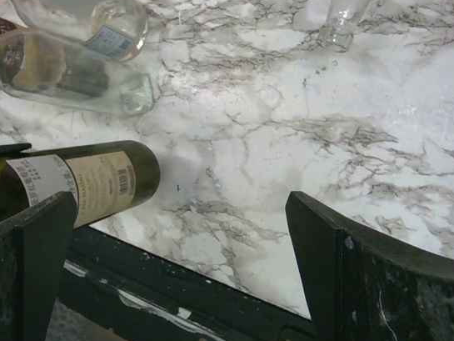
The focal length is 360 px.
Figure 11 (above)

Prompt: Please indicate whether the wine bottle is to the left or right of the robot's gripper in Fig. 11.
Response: Left.

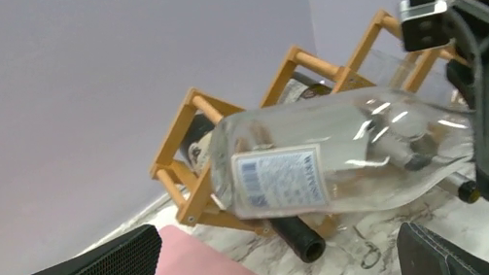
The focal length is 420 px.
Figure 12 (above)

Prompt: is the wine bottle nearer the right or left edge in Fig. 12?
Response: Right.

